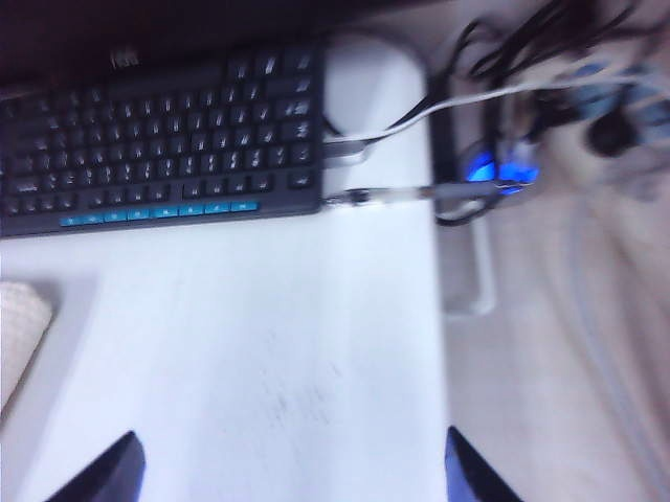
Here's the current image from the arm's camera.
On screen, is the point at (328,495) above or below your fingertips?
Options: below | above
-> below
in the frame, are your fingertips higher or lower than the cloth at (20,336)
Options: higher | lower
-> lower
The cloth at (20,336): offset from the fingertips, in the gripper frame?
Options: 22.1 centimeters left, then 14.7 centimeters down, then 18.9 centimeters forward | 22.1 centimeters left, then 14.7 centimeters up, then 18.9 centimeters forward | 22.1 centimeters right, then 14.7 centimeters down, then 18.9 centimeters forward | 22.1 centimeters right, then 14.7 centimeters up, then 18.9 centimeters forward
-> 22.1 centimeters left, then 14.7 centimeters down, then 18.9 centimeters forward
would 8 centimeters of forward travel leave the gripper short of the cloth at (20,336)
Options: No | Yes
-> Yes
